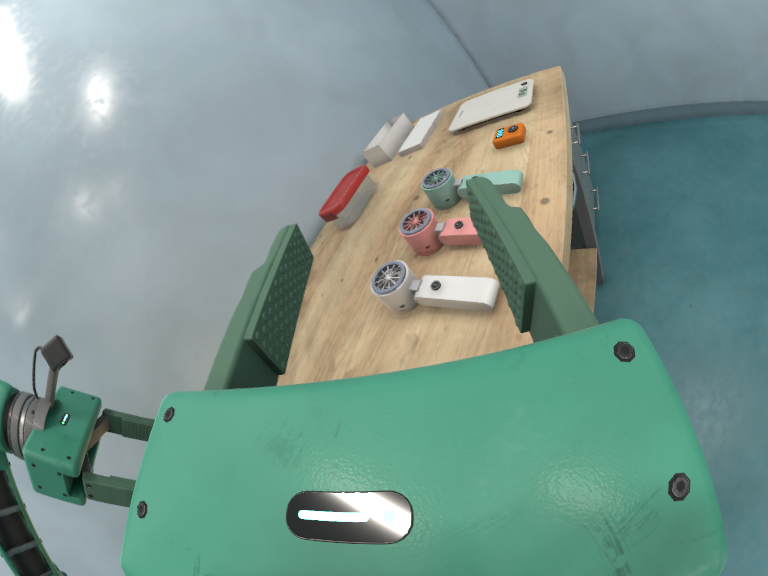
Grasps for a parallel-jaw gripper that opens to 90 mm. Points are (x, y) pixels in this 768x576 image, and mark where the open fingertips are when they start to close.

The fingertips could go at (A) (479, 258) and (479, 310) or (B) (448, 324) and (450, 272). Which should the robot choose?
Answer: B

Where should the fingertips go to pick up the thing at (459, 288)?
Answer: [[426, 318], [428, 268]]

